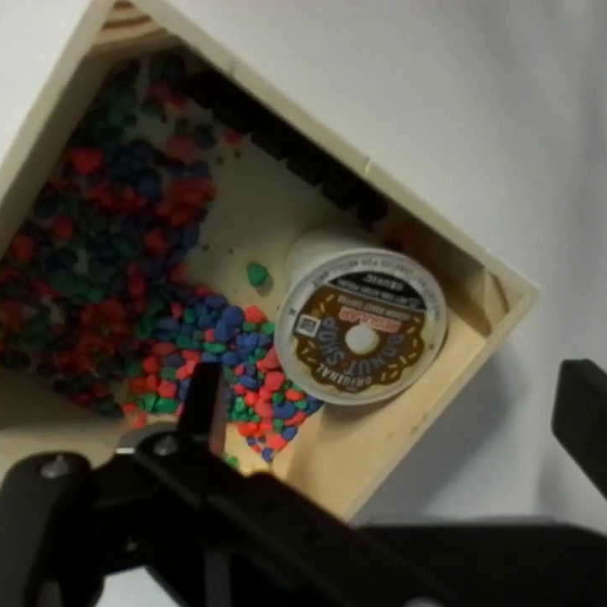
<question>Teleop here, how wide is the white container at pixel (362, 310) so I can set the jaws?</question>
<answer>1.9 in.</answer>
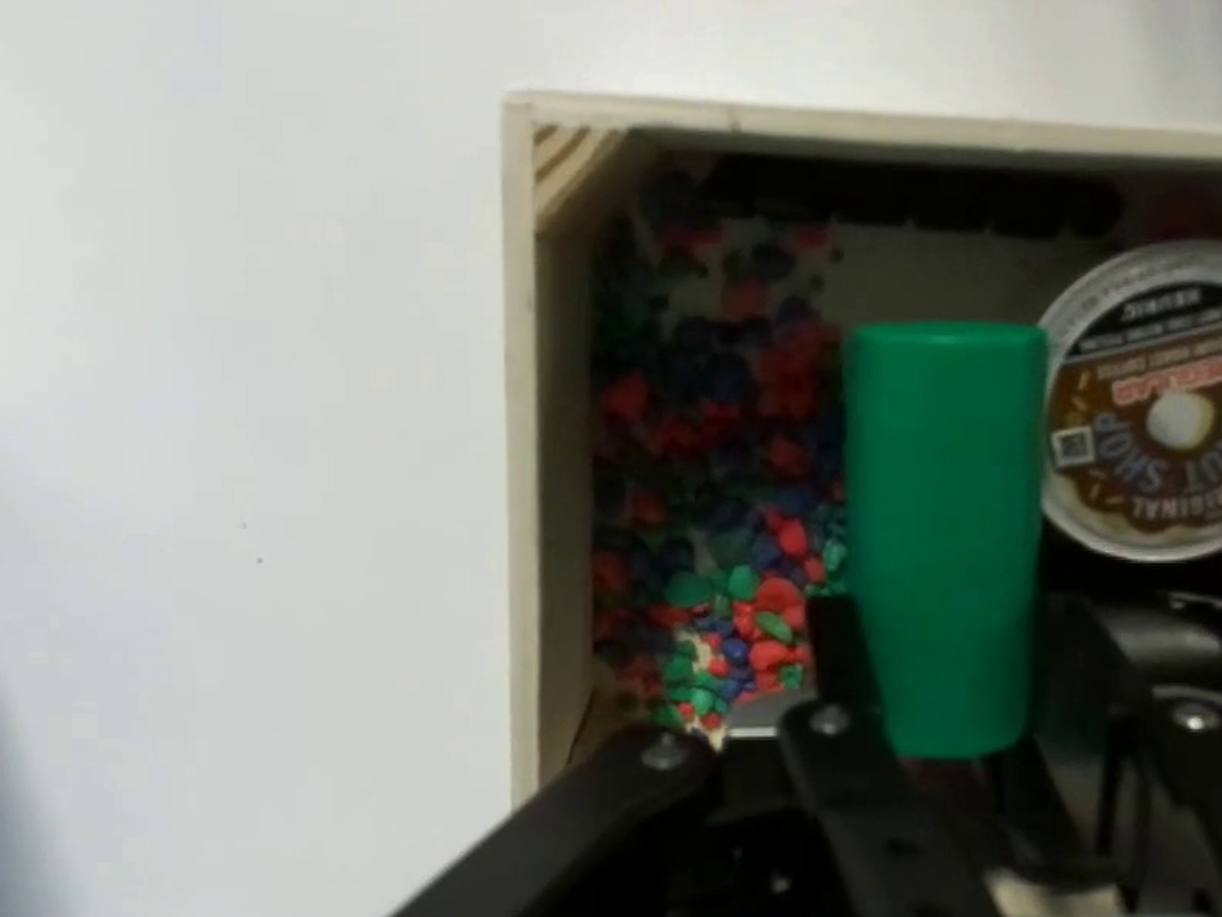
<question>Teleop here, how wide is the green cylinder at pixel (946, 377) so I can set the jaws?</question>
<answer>1.1 in.</answer>
